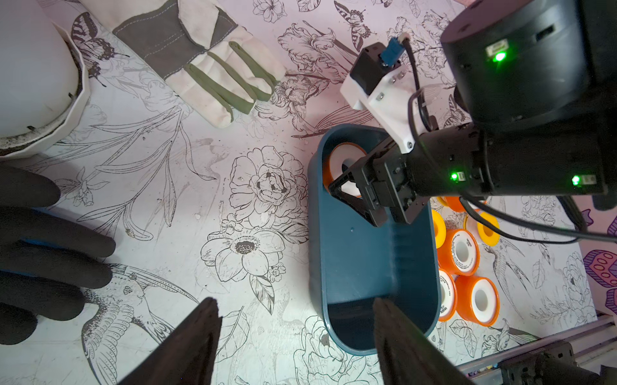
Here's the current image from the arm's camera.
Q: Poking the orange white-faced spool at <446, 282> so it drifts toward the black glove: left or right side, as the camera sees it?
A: right
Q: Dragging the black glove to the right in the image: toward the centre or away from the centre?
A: toward the centre
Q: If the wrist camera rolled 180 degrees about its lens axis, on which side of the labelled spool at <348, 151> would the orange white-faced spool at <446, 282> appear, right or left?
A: left
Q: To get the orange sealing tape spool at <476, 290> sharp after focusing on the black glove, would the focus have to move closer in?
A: no
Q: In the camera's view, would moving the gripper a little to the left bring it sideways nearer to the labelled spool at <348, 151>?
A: no
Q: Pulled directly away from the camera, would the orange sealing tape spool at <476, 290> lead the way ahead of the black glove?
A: yes
